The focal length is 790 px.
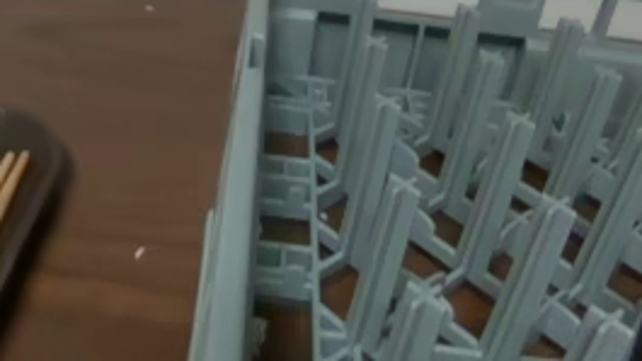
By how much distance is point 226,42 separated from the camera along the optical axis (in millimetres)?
529

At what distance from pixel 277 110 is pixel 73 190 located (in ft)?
0.415

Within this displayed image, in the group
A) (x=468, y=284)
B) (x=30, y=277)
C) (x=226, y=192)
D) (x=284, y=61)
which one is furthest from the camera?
(x=284, y=61)

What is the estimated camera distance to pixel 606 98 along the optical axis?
1.277 ft

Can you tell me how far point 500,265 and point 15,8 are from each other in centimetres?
36.5

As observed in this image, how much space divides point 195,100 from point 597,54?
0.736ft

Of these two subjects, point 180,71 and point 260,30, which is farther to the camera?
point 180,71

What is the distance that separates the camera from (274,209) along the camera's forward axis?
1.228 feet

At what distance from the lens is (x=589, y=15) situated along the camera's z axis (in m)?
0.503

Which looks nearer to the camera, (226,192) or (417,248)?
(226,192)

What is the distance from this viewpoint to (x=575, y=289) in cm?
35.7

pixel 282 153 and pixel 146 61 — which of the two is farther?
pixel 146 61

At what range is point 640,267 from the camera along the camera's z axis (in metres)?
0.384

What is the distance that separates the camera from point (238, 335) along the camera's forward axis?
187mm

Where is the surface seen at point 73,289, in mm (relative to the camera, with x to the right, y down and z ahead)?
(-104, 46, 326)

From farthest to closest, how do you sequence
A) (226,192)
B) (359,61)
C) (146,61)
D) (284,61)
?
1. (146,61)
2. (284,61)
3. (359,61)
4. (226,192)

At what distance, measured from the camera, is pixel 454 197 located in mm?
405

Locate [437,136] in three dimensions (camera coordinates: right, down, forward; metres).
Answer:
(0.064, -0.025, 0.450)

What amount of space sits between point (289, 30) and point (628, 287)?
217 millimetres

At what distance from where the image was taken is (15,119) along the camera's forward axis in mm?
403

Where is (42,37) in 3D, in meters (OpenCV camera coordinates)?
(-0.182, -0.093, 0.491)

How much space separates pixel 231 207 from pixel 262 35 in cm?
12.0

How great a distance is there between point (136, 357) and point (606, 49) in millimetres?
294
